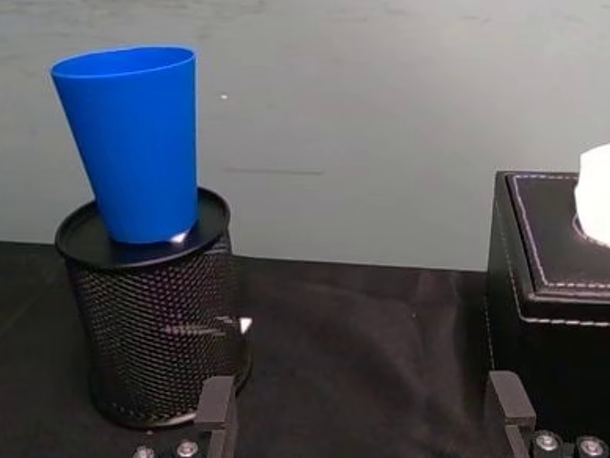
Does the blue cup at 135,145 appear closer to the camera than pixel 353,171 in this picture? yes
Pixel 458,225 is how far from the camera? 70.4 cm
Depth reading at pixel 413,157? 67.5 cm
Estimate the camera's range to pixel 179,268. 27.8 cm
